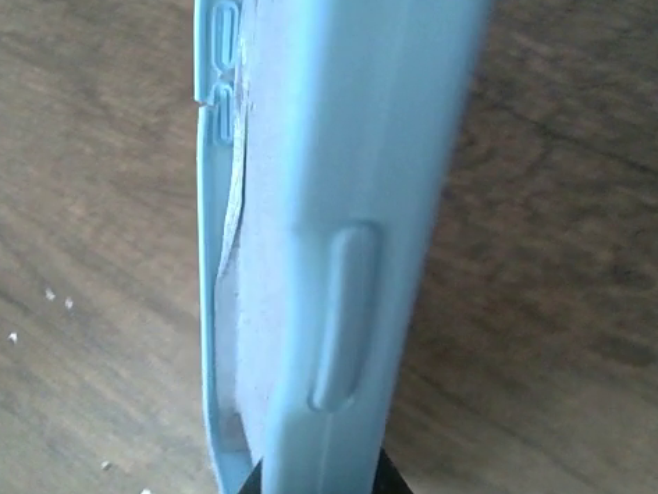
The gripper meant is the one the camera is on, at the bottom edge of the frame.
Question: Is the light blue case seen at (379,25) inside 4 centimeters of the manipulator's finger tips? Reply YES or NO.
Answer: NO

